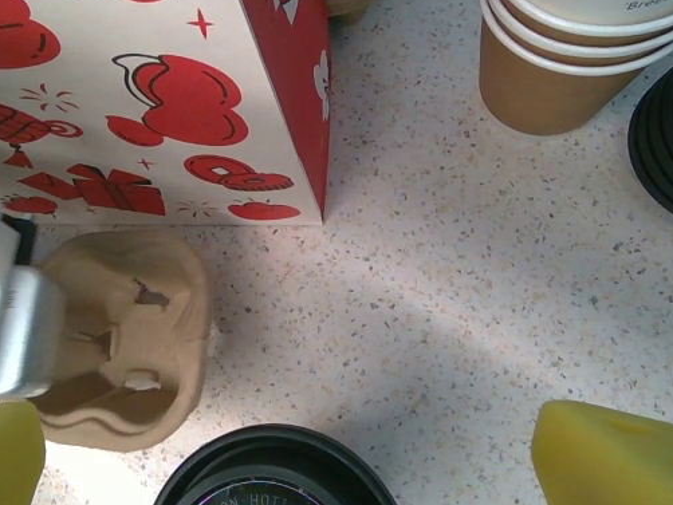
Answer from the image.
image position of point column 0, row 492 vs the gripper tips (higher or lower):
lower
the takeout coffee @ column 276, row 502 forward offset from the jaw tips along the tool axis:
3.6 centimetres
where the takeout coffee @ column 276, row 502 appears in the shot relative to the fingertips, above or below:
below
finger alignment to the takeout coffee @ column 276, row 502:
0.2 centimetres to the left, 7.0 centimetres down
